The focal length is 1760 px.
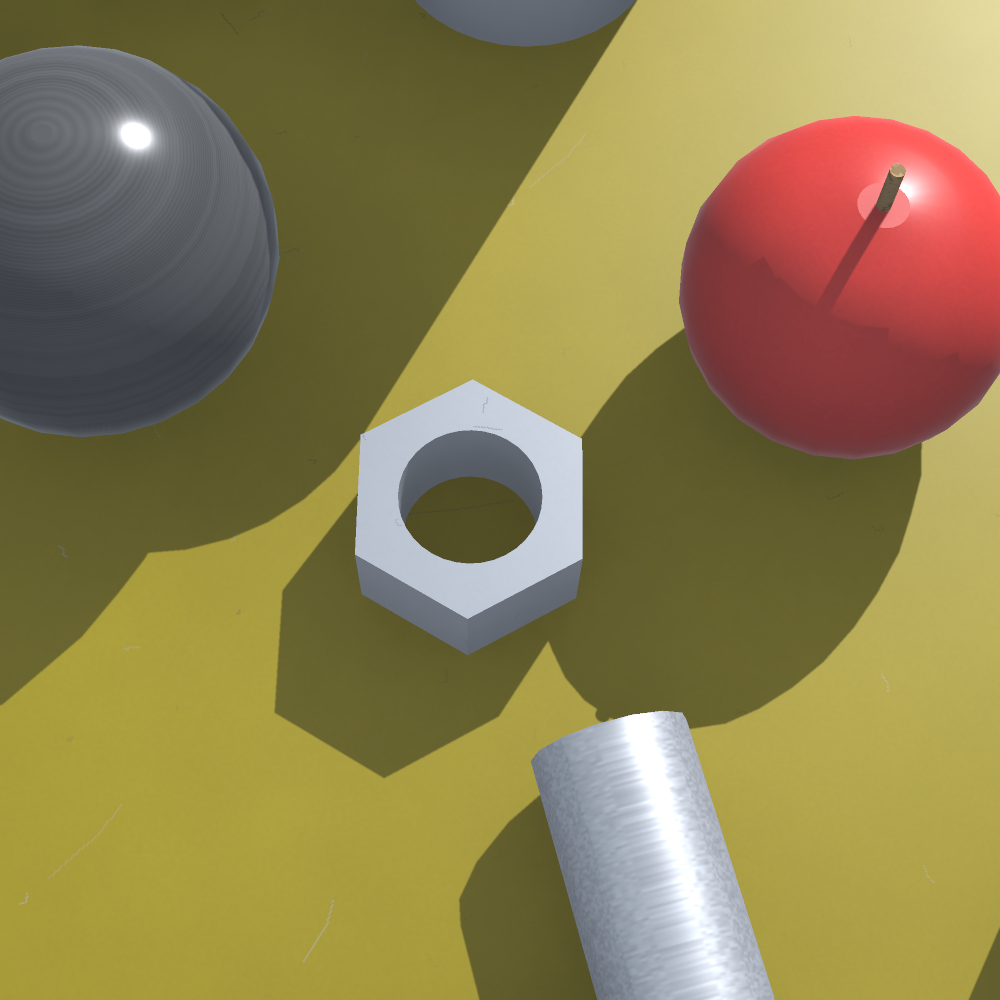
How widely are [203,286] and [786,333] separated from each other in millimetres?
95

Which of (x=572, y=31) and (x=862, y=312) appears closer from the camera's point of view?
(x=862, y=312)

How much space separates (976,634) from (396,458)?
0.108 metres

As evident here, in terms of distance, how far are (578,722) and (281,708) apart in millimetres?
52

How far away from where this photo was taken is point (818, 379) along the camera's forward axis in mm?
288

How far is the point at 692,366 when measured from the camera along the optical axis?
33.4 cm

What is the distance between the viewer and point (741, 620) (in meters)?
0.315

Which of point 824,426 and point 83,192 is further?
point 824,426

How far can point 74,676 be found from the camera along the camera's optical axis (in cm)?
30.9

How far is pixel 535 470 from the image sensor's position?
304 millimetres

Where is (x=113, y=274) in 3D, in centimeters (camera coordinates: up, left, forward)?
(3.5, 6.0, 27.4)

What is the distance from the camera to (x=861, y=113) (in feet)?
1.170

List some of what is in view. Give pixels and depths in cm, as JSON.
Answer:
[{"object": "nut", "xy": [458, 449], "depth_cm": 31.3}]

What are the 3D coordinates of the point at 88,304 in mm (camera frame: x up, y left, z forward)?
(31, 64, 275)

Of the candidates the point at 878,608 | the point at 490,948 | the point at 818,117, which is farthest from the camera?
the point at 818,117

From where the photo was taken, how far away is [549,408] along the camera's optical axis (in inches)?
13.00

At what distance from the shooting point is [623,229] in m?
0.345
